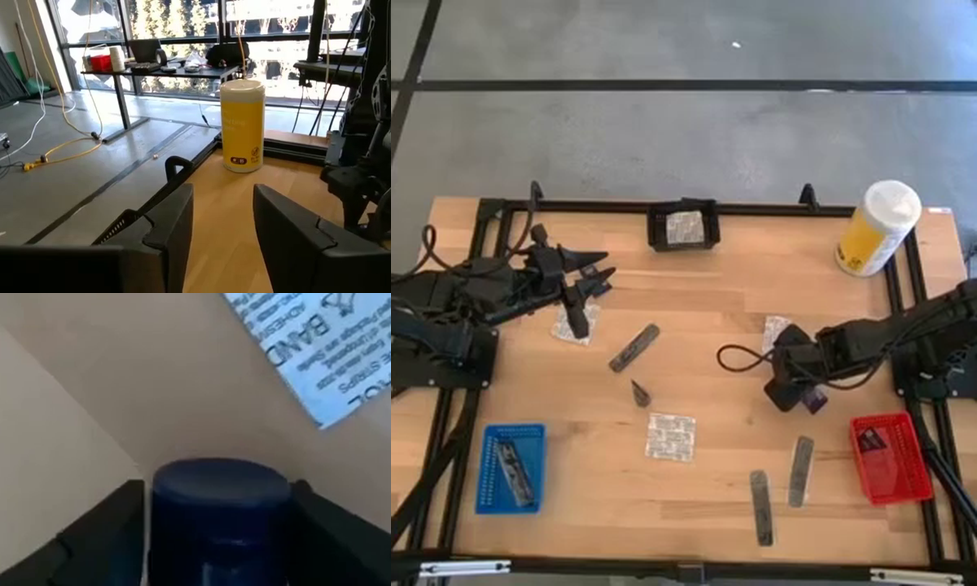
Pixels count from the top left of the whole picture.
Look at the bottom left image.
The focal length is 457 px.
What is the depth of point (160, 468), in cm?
10.4
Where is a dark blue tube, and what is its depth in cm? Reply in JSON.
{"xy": [218, 544], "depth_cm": 8.5}
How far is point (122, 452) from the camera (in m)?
0.115
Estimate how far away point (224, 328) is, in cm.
11.0
